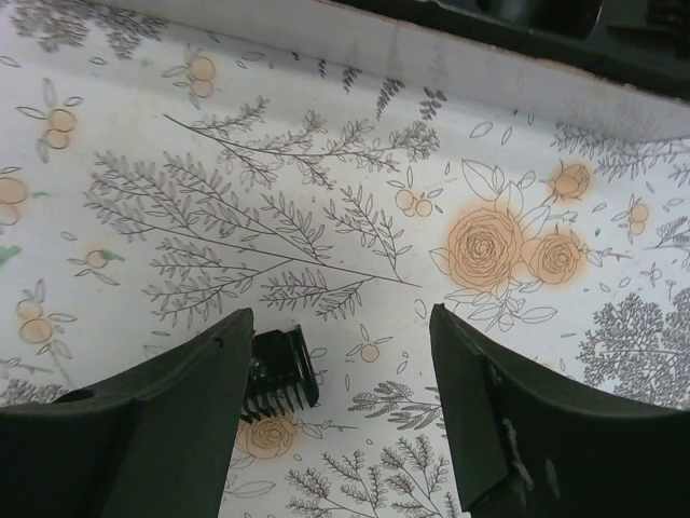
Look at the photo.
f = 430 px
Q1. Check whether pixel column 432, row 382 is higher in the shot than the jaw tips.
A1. no

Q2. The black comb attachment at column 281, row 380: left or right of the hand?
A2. left

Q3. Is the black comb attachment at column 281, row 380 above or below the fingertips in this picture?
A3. below

